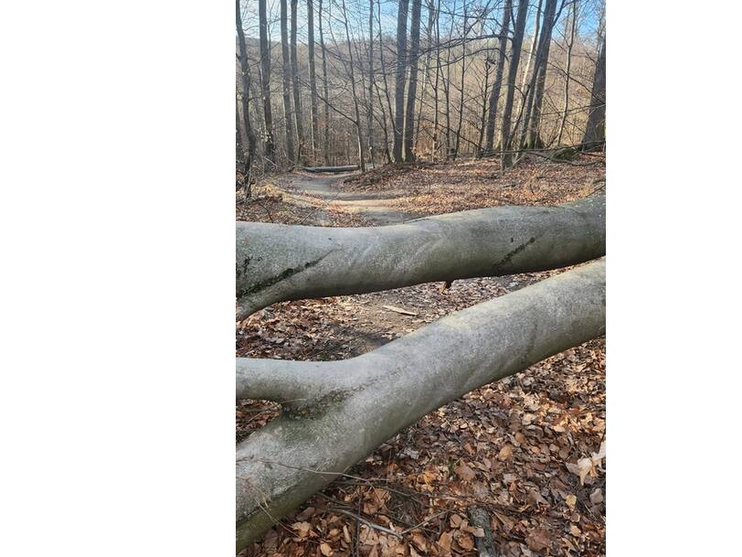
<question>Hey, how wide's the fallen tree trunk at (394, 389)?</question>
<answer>Around 24.0 centimeters across.</answer>
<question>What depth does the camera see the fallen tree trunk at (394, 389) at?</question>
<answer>Somewhere near 199.4 centimeters.</answer>
